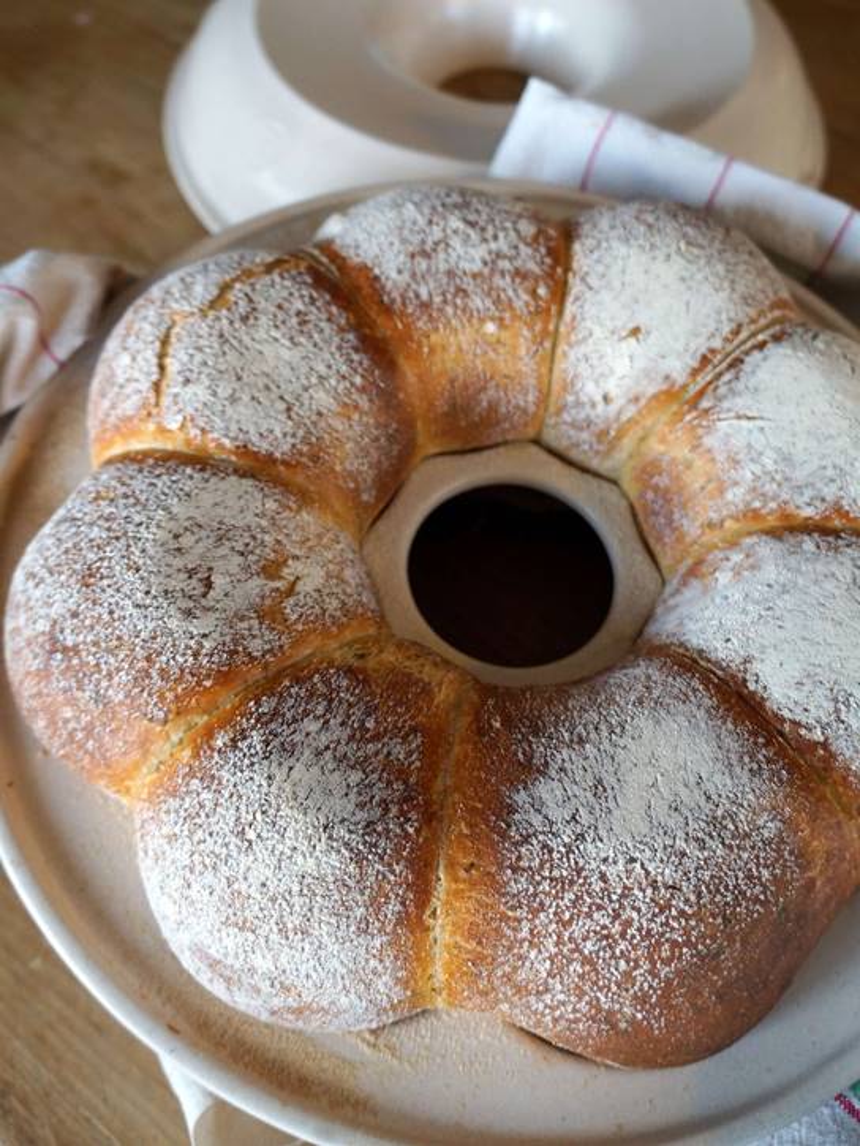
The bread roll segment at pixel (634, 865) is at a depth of 42cm.
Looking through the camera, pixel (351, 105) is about 58cm away.
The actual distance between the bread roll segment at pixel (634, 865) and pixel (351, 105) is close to 31cm.
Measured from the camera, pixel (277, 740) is 42cm away.
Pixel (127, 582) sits 44cm from the camera.
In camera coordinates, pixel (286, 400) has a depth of 47cm.
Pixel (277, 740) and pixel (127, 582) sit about 6cm from each other.
